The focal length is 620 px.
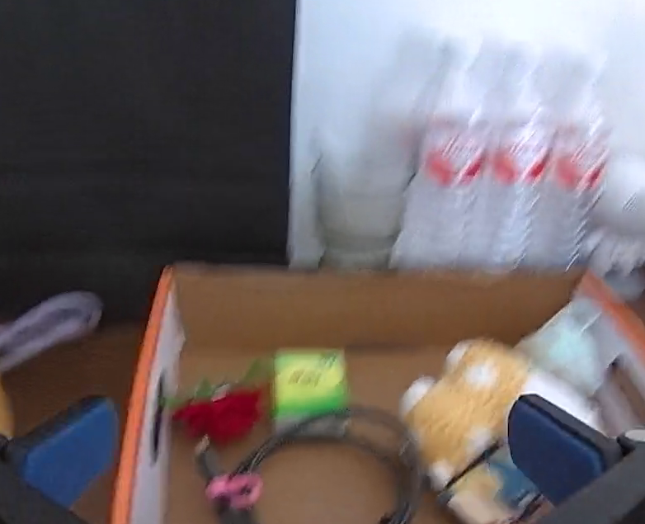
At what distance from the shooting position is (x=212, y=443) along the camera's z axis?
0.380 meters

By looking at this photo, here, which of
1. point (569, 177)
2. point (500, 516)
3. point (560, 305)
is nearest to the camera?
point (500, 516)

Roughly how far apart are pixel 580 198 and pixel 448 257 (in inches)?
5.49

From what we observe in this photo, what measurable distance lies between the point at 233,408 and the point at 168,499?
0.069 meters

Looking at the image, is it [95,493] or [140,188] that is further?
[140,188]

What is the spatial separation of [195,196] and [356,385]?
0.182 meters

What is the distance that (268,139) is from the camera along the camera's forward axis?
42.7cm

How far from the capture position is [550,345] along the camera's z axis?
405 millimetres

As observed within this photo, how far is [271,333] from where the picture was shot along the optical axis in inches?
18.23

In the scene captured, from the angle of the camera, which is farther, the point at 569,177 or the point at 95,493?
the point at 569,177

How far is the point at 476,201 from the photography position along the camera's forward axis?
0.541 m

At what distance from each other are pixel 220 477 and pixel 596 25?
50.7cm

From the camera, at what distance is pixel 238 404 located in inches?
14.48

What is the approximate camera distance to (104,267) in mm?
466

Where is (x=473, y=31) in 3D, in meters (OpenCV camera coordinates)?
(0.135, -0.205, 0.514)

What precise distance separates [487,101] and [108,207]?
0.329 m

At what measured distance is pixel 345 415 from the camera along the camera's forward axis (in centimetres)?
39.2

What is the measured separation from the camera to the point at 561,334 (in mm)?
408

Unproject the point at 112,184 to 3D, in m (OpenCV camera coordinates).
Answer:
(-0.156, -0.057, 0.437)

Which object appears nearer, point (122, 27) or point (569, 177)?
point (122, 27)

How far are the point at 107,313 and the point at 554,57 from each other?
1.482ft

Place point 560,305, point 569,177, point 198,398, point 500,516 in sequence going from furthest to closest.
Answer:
point 569,177
point 560,305
point 198,398
point 500,516

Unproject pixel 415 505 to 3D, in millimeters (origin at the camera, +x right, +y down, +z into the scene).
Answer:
(54, 140, 334)
